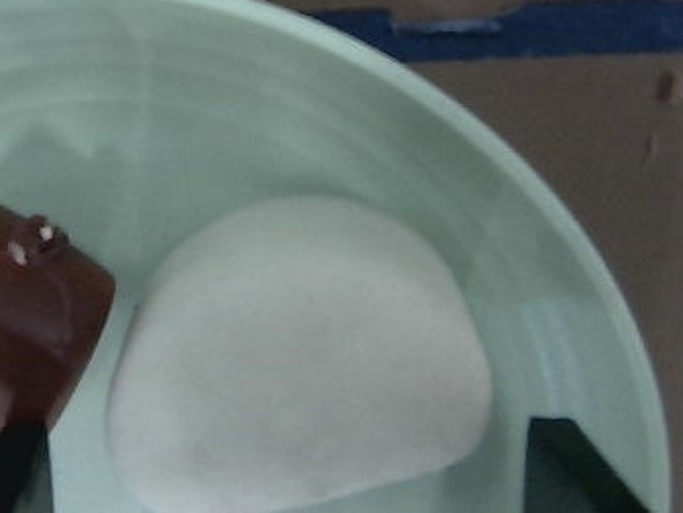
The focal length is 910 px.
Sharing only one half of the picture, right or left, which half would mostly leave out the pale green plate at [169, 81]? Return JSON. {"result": "right"}
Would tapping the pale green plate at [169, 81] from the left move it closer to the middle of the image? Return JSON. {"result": "yes"}
